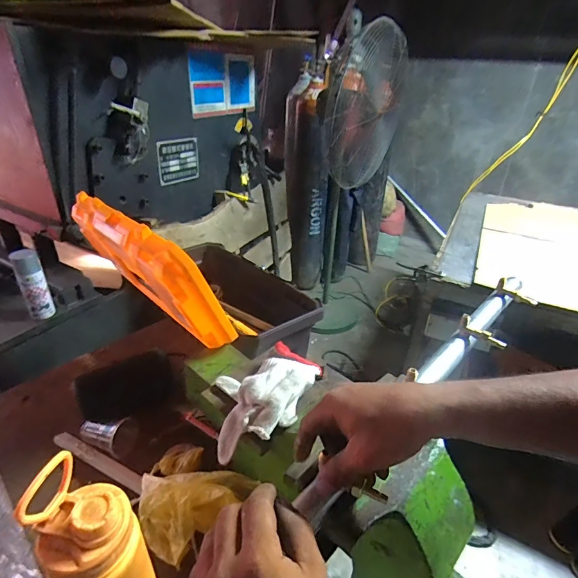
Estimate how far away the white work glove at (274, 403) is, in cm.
52.7
